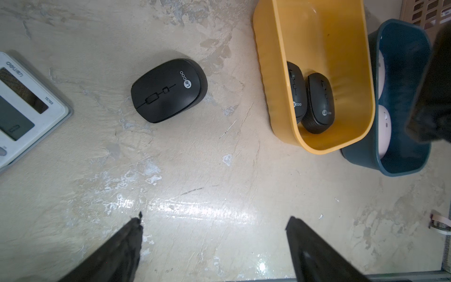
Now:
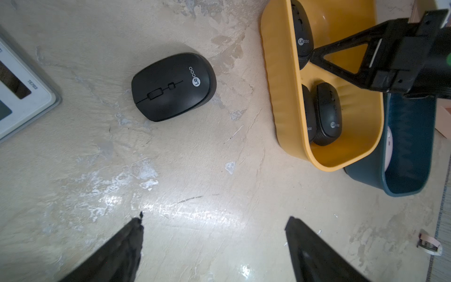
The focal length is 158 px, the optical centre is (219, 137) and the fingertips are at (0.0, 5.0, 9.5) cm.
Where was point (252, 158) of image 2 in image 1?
[248, 149]
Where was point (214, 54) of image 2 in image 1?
[204, 57]
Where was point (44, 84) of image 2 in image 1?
[58, 99]
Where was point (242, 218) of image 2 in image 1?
[243, 206]
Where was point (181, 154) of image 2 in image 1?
[180, 151]
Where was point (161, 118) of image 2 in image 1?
[159, 119]
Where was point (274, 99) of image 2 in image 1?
[267, 88]
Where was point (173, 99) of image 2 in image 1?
[168, 102]
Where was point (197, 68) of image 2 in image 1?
[188, 71]
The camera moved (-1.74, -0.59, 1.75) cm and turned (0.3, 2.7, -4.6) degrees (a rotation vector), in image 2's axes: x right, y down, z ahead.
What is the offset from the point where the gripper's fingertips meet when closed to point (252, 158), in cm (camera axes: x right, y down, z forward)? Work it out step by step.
Match in image 1: (248, 149)
Lens distortion: small
Corrected for the turn = (248, 149) rotated by (-0.3, -2.7, 4.6) degrees = (239, 152)
Parallax in x = 239 - 252 = -13 px
Pixels from centre = 239 - 219 = 20 px
Depth = (focal length × move right - pixels from centre × move ahead) / parallax = (158 × (-1.74) - 20 × 1.75) / (-13) = (-274.92 - 35) / (-13) = -309.92 / (-13) = 23.8 cm
Right of the camera ≈ 5.1 cm
Down from the camera ≈ 3.0 cm
Offset = (right, down, depth) - fingertips = (5.1, 3.0, 23.8) - (0.0, 5.0, 9.5) = (5.1, -2.0, 14.3) cm
Would closing now pinch that exact spot? no
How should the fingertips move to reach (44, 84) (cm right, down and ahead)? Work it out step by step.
Match in image 1: (58, 99)
Lens distortion: small
Corrected for the turn = (58, 99) rotated by (-0.3, -2.7, 4.6) degrees = (46, 84)
Parallax in x = 46 - 44 = 2 px, too small to triangulate
Depth by eye ≈ 14.6 cm
Right of the camera ≈ -16.2 cm
Down from the camera ≈ -4.6 cm
Offset = (right, down, depth) - fingertips = (-16.2, -4.6, 14.6) - (0.0, 5.0, 9.5) = (-16.2, -9.6, 5.1) cm
Would closing now pinch that exact spot? no
